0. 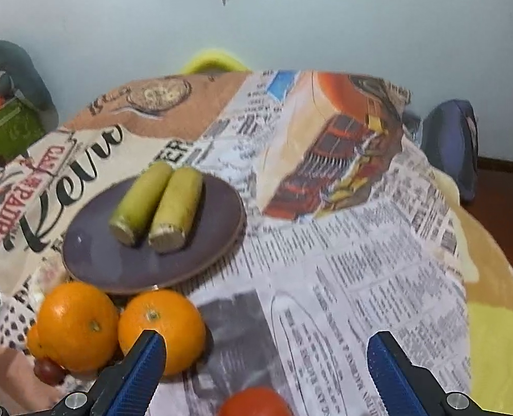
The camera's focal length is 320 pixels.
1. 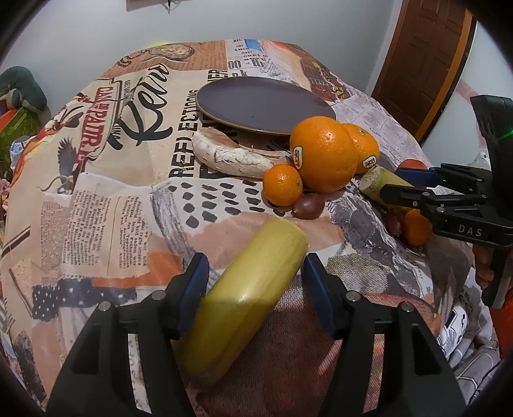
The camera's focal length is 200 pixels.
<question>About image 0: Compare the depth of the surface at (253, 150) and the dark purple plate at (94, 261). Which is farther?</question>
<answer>The surface at (253, 150) is more distant.</answer>
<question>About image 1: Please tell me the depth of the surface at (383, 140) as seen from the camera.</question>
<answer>I'd say 26.1 cm.</answer>
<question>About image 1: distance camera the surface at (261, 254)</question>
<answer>10.0 cm, roughly.</answer>
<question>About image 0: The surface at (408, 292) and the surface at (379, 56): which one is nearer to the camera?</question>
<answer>The surface at (408, 292), I think.</answer>
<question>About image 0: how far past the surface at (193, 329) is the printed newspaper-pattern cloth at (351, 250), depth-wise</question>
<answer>Depth difference is 8.1 cm.</answer>
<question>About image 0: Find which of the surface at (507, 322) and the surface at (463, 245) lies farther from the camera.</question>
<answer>The surface at (463, 245) is further.</answer>
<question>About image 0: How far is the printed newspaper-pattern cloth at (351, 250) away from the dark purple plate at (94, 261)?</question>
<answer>Just about 24.7 cm.</answer>
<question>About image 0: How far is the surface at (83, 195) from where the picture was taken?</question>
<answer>39.4 cm.</answer>
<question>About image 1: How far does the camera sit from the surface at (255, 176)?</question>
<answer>16.8 cm.</answer>
